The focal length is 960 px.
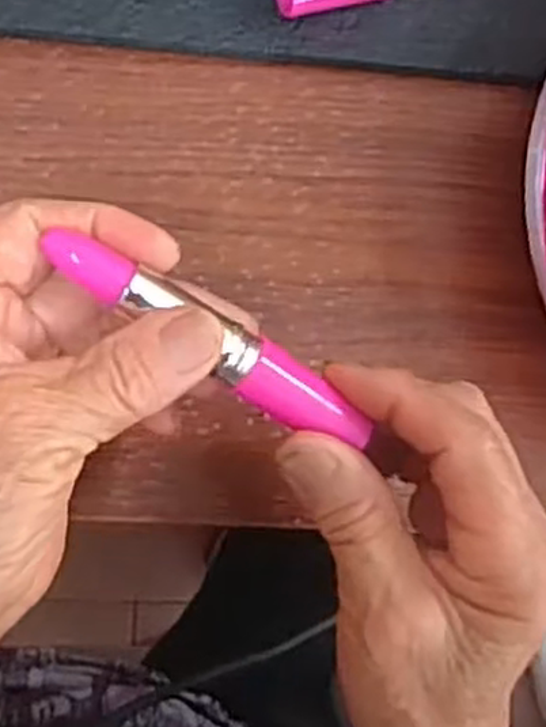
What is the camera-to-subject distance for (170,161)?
35.9cm

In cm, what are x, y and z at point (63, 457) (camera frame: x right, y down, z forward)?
(-5.3, 2.4, 23.9)

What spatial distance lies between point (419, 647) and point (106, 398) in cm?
10.7

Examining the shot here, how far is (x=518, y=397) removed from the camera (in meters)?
0.385

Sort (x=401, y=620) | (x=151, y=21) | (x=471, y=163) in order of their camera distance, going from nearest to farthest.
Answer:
(x=401, y=620), (x=151, y=21), (x=471, y=163)

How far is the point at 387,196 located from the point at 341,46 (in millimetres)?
61

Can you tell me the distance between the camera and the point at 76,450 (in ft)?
0.791

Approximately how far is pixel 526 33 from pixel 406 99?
5.6 centimetres

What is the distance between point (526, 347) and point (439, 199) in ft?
0.223

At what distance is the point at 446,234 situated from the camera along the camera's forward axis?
387 millimetres

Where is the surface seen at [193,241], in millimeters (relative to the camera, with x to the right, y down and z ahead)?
(-30, -46, 358)

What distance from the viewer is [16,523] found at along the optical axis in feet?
0.779

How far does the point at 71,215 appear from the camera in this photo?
258 millimetres

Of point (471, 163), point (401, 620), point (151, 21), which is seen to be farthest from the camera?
point (471, 163)

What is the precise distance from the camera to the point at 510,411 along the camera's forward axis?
38.3 centimetres

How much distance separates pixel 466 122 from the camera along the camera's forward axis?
1.273 ft

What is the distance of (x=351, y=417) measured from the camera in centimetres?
27.9

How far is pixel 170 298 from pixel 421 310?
145 mm

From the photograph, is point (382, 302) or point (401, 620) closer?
point (401, 620)

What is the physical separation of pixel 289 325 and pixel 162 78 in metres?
0.106

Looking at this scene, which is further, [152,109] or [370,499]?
[152,109]

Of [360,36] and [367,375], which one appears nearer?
[367,375]

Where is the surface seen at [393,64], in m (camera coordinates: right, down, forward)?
(0.047, -0.118, 0.379)
